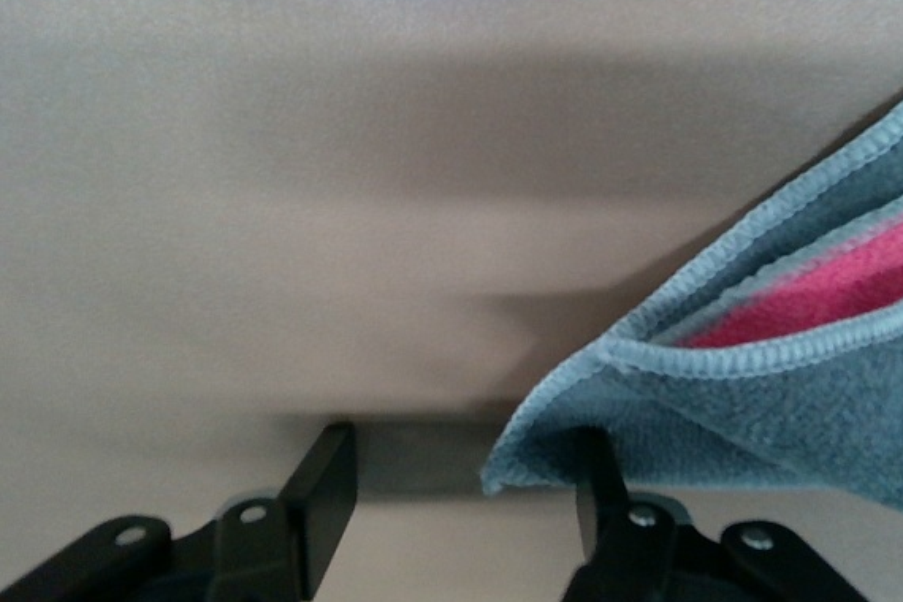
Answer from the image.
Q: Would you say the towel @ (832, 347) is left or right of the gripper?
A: right
